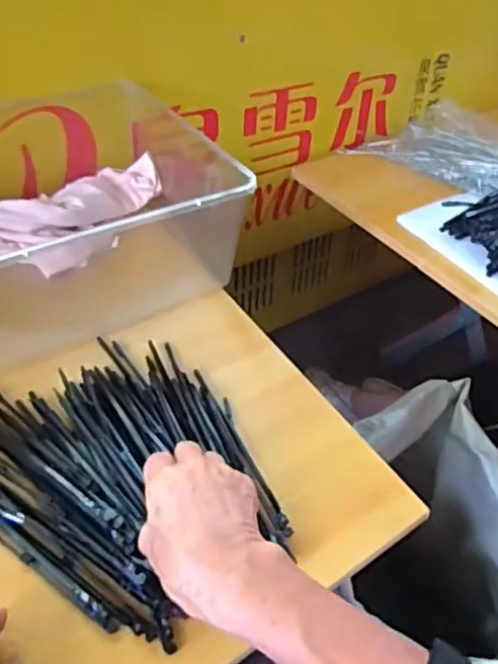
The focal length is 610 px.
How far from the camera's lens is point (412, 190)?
921 millimetres

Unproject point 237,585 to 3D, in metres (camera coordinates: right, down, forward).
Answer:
(-0.005, 0.133, 0.341)

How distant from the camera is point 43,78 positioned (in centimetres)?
100.3

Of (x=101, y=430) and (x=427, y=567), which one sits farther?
(x=427, y=567)

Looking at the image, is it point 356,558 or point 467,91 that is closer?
point 356,558

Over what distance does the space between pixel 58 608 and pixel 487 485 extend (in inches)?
19.14

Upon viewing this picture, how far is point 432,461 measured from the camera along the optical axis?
83.7cm

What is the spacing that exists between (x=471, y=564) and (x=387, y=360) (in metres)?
0.469

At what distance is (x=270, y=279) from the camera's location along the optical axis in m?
1.265

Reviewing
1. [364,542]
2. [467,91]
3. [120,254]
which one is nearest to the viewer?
[364,542]

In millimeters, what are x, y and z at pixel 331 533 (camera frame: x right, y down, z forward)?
(67, 158, 495)

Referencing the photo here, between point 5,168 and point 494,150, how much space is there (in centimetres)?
72.8

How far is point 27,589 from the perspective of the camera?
0.455 metres

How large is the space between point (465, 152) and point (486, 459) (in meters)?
0.516

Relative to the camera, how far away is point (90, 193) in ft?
2.424

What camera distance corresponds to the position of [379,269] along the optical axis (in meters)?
1.397

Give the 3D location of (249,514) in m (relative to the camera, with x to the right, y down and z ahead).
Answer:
(0.002, 0.110, 0.387)

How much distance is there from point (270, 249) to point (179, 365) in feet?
2.030

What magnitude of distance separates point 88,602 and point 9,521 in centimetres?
8.5

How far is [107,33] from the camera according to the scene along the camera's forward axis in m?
0.982

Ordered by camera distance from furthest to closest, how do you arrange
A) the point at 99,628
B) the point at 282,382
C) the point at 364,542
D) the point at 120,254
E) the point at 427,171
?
the point at 427,171 → the point at 120,254 → the point at 282,382 → the point at 364,542 → the point at 99,628

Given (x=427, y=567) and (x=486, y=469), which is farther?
(x=427, y=567)

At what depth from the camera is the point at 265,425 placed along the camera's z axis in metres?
0.566
